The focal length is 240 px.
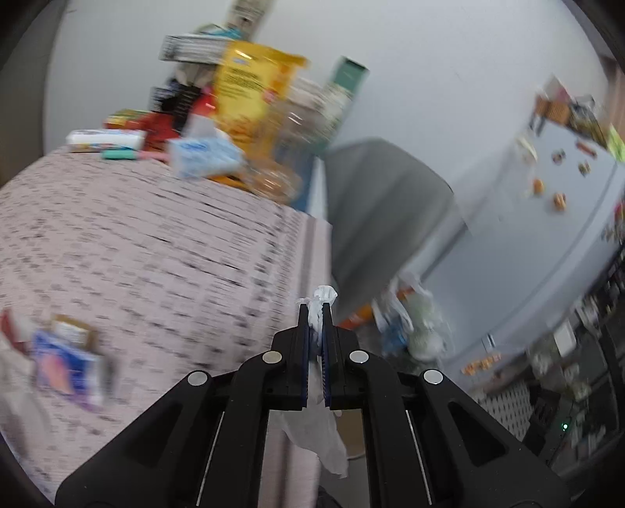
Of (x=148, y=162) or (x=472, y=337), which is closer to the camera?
(x=148, y=162)

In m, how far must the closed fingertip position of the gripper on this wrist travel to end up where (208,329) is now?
0.143

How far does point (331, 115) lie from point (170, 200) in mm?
579

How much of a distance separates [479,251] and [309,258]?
867 millimetres

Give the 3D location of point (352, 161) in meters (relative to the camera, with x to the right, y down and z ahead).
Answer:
(0.138, -0.299, 0.767)

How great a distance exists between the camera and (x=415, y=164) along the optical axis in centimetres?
67.1

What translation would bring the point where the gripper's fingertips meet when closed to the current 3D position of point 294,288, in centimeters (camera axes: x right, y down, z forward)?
(-2.2, 1.4, 17.7)

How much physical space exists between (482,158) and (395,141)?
0.407 meters

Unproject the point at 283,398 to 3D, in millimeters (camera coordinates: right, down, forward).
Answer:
(-9, 45, 63)

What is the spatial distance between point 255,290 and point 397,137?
0.777 metres

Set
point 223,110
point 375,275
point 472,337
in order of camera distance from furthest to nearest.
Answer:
point 472,337 > point 375,275 > point 223,110

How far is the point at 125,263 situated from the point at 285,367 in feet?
0.837

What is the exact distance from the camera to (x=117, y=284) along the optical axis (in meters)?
0.197

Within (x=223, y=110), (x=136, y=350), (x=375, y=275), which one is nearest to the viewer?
(x=136, y=350)

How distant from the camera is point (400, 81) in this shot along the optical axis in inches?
25.33

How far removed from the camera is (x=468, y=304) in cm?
83.5

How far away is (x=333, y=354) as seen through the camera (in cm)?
8.2

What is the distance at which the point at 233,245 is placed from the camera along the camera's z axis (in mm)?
318

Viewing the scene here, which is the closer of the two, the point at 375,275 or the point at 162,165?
the point at 162,165

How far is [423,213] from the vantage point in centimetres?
55.8

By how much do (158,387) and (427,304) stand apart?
0.964 m

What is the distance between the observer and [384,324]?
1001 mm

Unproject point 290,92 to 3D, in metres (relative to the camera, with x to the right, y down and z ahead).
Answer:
(-0.037, -0.268, 0.344)

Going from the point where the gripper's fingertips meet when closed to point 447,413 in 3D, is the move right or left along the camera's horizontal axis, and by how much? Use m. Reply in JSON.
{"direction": "right", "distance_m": 0.037}

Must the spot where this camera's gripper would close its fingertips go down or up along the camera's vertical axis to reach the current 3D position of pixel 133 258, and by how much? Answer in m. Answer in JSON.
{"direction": "up", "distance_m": 0.025}

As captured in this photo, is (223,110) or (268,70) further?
(223,110)

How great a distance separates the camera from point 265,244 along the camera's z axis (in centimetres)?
34.6
